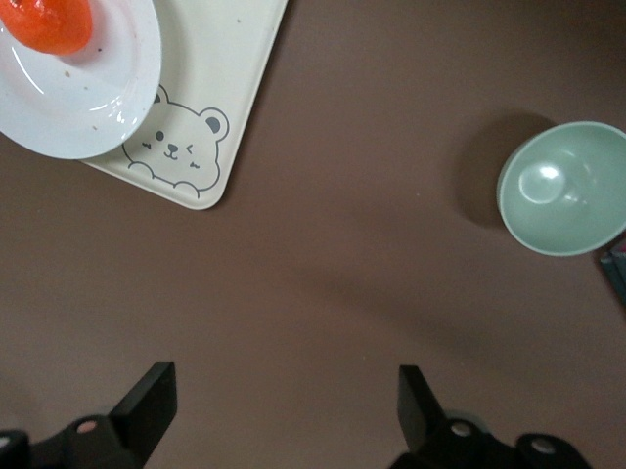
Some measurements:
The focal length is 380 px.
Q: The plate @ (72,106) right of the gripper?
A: No.
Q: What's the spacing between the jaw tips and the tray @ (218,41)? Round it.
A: Approx. 0.34 m.
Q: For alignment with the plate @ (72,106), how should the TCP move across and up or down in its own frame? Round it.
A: 0.25 m left; 0.17 m up.
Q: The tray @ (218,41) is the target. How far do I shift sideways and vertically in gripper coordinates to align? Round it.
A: 0.08 m left; 0.23 m up.
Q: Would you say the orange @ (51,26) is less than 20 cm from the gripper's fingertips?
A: No.
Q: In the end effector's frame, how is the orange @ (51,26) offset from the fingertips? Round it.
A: 0.22 m left; 0.23 m up; 0.20 m forward.
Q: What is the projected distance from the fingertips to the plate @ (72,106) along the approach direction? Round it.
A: Approx. 0.27 m.
